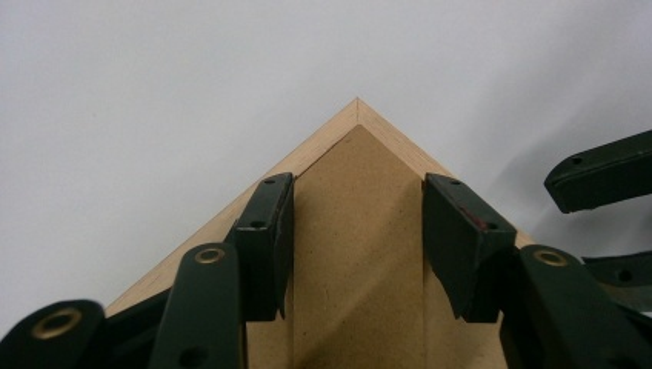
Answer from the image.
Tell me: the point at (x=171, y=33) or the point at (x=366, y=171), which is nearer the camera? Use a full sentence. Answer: Comparing how far the point at (x=171, y=33) and the point at (x=366, y=171) are from the camera, the nearer is the point at (x=366, y=171).
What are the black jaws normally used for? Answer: They are normally used to grip and hold objects.
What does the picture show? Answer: Black gripper fingers are positioned over a brown panel with a pale wooden border that comes to a corner, against a plain whitish background.
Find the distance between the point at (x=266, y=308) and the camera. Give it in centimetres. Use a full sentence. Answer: The photo places the point at (x=266, y=308) at a depth of 7.4 cm.
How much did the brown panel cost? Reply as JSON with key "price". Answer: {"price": "can't tell from the photo"}
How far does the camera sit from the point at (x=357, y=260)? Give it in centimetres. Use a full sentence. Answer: The distance from the camera to the point at (x=357, y=260) comes out to 9.7 cm.
